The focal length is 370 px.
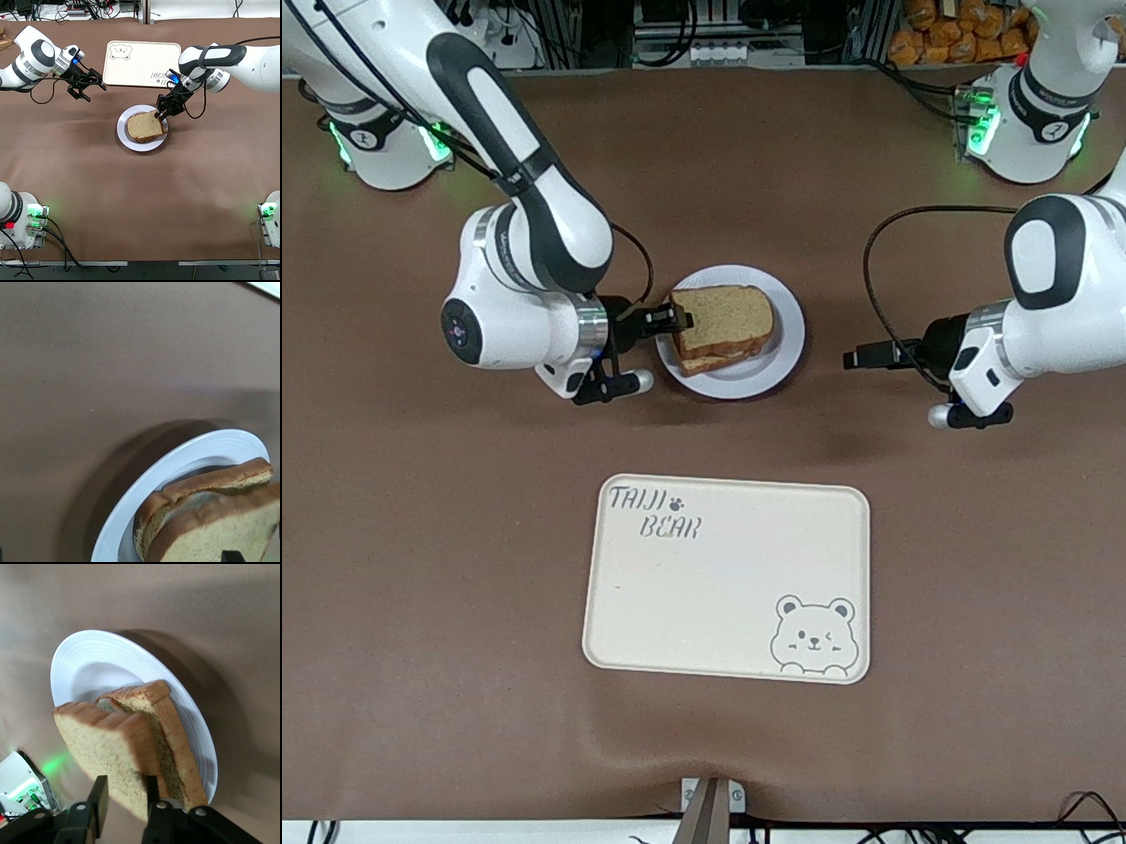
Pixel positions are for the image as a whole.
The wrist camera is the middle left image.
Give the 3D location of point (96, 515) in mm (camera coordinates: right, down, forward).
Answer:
(-38, 83, 328)

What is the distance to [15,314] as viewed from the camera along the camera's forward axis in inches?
8.44

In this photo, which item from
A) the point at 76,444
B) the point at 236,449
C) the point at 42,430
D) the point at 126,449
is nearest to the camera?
the point at 42,430

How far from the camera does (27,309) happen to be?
217mm

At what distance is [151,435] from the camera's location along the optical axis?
32.1 centimetres

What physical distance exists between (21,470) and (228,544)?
0.196m

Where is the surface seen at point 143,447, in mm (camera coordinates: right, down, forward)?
(3, 23, 323)

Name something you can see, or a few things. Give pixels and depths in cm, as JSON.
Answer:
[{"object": "slice", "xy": [209, 546], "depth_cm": 31.8}]

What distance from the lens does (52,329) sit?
0.231 m

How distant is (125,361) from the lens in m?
0.272

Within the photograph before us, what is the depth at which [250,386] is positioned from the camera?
369 millimetres

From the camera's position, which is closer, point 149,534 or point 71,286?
point 71,286

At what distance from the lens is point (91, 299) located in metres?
0.237

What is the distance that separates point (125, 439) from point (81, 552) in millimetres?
119

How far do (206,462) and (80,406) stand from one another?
5.51 inches

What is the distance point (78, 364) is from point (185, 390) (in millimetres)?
107

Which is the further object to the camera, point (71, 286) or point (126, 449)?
point (126, 449)

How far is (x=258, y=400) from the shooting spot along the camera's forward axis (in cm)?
38.6
